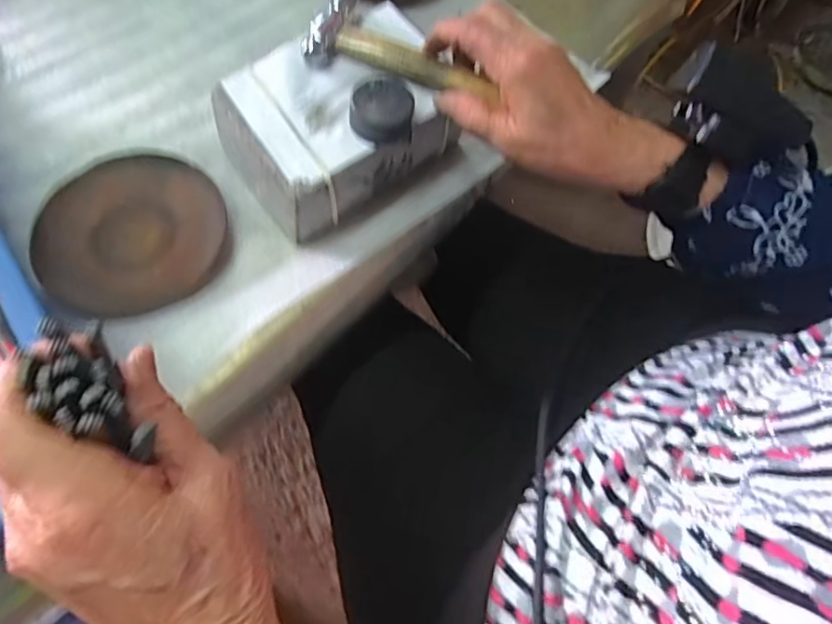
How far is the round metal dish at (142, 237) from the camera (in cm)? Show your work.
Endpoints: (30, 236), (232, 236)
Physical size ≈ 12.9 cm
Size in pixels = 232 − 30 = 202 px
Focal length ≈ 550 px
Distance from the camera = focal length × physical size / size in pixels = 550 × 12.9 / 202 = 35.1 cm
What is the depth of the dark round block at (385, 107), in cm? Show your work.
Endpoints: (379, 75), (379, 145)
Physical size ≈ 4.2 cm
Size in pixels = 145 − 75 = 70 px
Distance from the camera = focal length × physical size / size in pixels = 550 × 4.2 / 70 = 33.0 cm
